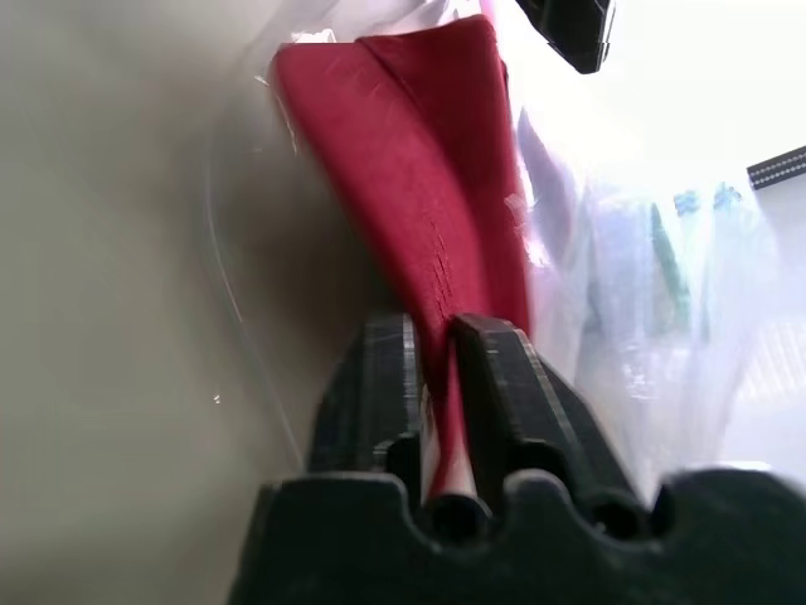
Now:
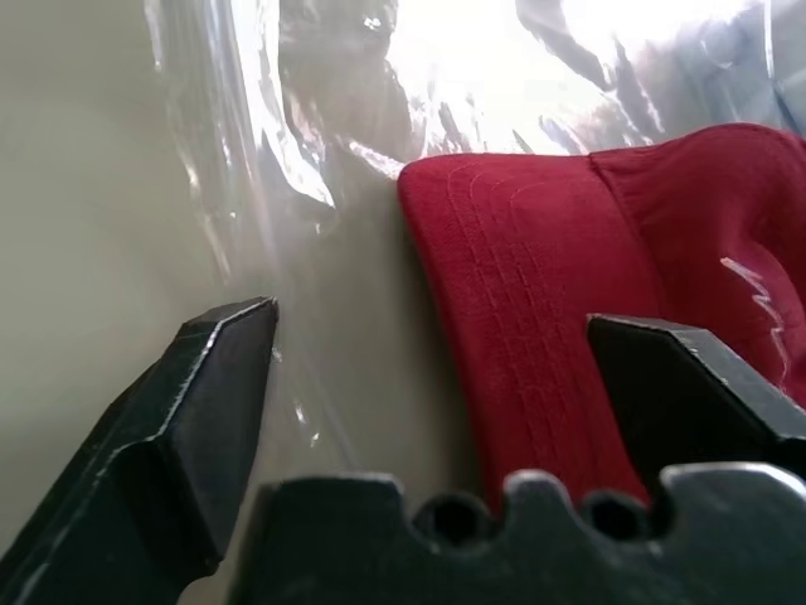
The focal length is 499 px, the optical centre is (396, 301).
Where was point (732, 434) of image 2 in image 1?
on the gripper
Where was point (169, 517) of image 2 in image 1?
on the gripper
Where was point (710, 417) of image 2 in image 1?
on the gripper
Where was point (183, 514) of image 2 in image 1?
on the gripper
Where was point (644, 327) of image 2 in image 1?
on the gripper
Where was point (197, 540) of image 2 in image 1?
on the gripper
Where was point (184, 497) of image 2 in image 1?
on the gripper
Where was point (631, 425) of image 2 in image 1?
on the gripper
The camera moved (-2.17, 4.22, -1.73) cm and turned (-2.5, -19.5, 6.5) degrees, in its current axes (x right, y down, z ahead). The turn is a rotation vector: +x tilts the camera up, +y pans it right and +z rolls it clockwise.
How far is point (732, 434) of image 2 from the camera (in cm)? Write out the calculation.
Match in image 1: it moves with the camera, so can't triangulate
Depth: about 6.2 cm
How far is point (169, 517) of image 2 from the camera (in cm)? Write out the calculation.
Match in image 1: it moves with the camera, so can't triangulate
Depth: about 6.2 cm
